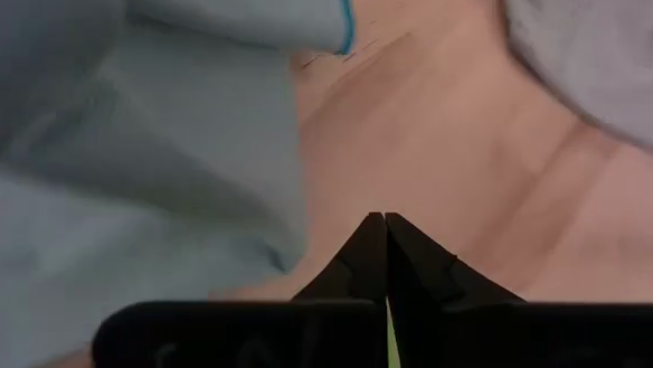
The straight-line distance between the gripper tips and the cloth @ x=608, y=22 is 0.295 metres.
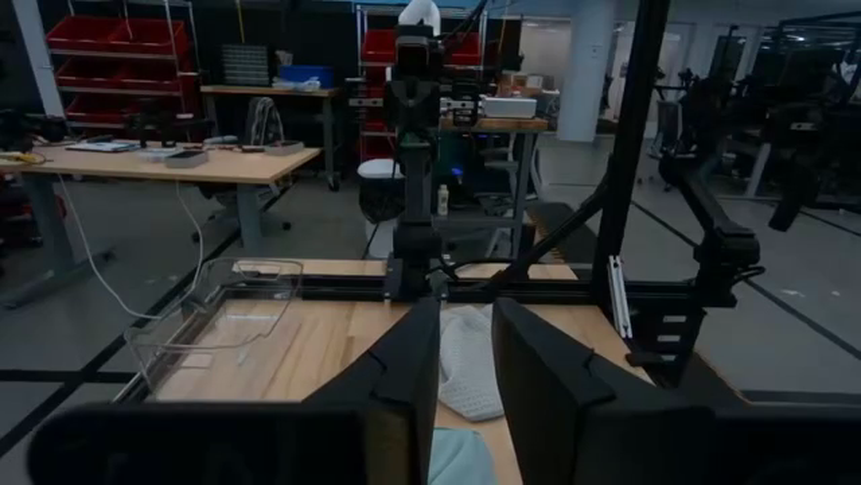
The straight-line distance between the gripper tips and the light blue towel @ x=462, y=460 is 0.420 metres.
